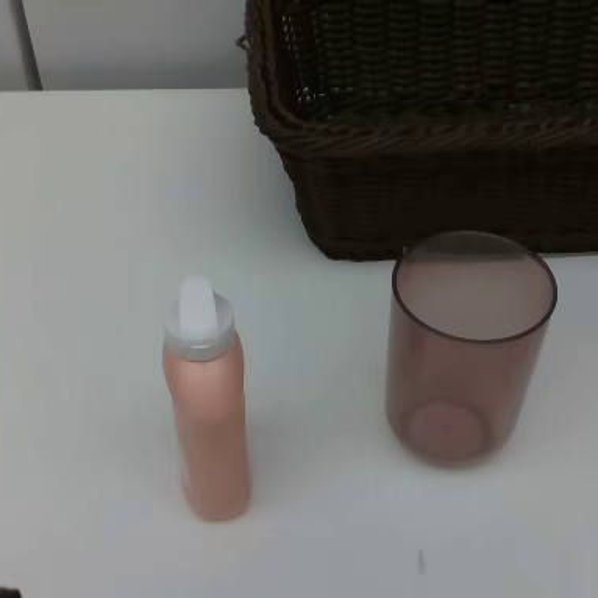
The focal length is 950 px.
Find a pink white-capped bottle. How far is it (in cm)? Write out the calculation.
Position in the image: (208, 408)
Opposite edges: (171, 403), (244, 395)
Size in the image = √((244 - 171)² + (403 - 395)²) = 73 px
Real size ≈ 3.0 cm
Distance from the camera = focal length · real size / size in the image = 950 · 3.0 / 73 = 39.0 cm
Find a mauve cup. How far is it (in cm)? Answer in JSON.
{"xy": [466, 347], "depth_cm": 38.3}
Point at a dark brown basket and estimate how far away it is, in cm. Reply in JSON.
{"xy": [508, 141], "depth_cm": 46.4}
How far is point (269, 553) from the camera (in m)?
0.430
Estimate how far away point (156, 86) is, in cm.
69.0
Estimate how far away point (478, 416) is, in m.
0.422
